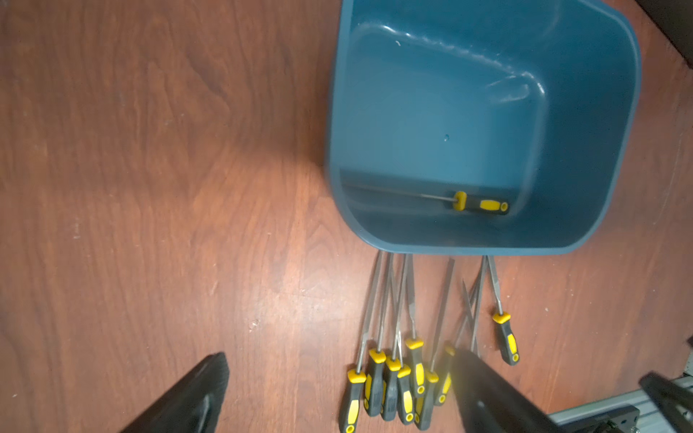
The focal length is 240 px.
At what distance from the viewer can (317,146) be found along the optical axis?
0.634 ft

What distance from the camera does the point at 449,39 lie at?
199mm

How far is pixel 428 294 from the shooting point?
252 millimetres

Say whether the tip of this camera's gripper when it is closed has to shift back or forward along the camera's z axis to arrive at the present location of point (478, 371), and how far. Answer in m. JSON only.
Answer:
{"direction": "back", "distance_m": 0.017}

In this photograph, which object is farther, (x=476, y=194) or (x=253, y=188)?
(x=476, y=194)

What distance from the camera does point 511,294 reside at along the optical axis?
289 millimetres

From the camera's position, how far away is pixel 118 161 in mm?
159

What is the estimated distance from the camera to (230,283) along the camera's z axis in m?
0.193

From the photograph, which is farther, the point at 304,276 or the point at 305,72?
the point at 304,276

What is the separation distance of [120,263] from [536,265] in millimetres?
408

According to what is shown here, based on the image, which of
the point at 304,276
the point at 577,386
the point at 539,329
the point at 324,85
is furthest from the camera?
the point at 577,386

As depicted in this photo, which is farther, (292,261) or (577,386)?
(577,386)

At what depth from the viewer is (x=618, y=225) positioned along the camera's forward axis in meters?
0.325

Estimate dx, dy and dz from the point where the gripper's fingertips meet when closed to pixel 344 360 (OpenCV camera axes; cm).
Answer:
(0.2, 7.8, 14.2)

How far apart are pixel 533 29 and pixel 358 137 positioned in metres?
0.151

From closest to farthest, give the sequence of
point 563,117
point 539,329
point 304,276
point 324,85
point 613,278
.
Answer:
point 324,85 → point 304,276 → point 563,117 → point 539,329 → point 613,278

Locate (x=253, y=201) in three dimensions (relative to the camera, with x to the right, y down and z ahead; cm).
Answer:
(-6.8, -1.3, 18.7)

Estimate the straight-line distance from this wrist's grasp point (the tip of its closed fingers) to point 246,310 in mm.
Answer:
133

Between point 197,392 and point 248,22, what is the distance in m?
0.200

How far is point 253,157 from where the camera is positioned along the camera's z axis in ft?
0.596

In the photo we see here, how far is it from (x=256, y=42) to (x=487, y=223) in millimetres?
247

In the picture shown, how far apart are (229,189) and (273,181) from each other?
0.032 metres

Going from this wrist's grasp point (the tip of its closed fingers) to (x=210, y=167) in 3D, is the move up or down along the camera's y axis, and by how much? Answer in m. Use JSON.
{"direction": "up", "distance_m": 0.086}

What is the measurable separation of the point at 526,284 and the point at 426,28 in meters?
0.283

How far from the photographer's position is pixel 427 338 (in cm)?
26.2

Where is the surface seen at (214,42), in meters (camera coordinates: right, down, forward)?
(-0.085, -0.112, 0.163)

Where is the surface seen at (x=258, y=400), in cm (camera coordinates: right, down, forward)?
(-7.5, 15.2, 21.8)
